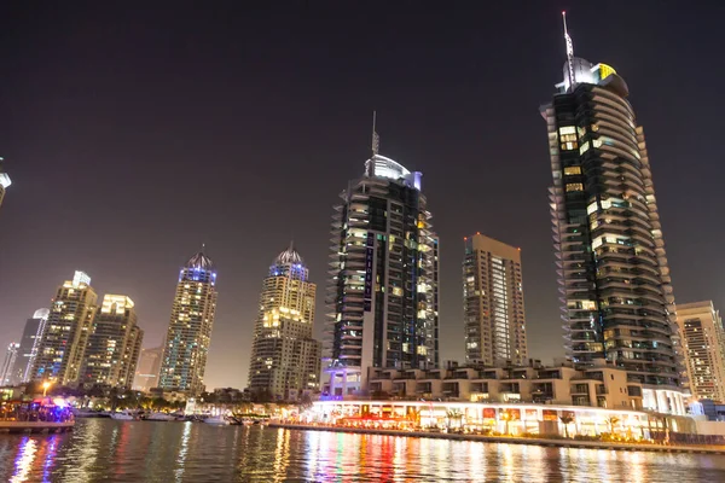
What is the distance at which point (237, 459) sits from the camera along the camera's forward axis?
56.1m

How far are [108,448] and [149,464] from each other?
21216 mm

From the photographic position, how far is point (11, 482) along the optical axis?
112 ft

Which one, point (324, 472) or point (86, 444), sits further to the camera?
point (86, 444)

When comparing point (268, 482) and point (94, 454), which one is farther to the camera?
point (94, 454)

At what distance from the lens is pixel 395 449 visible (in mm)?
73438

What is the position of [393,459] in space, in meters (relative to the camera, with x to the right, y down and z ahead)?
(3.58, 25.35, 58.12)

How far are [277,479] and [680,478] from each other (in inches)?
1524

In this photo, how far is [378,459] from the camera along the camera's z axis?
189ft

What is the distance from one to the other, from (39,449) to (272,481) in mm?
35279

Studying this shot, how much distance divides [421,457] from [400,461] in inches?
310

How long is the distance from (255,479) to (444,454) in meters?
34.9

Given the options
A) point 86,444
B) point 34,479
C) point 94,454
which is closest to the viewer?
point 34,479

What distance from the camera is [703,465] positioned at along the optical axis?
6328 centimetres

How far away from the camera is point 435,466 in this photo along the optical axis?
5150 centimetres

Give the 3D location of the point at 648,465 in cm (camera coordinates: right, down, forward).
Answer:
(3522, 2762, 6162)

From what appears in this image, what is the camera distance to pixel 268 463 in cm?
5222

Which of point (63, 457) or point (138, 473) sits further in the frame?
point (63, 457)

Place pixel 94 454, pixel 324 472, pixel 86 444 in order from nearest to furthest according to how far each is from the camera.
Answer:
1. pixel 324 472
2. pixel 94 454
3. pixel 86 444

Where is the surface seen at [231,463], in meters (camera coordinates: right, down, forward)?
(-13.73, 23.22, 52.38)

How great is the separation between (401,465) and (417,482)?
13145 mm

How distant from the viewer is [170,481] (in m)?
38.2

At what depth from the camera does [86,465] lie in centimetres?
4572
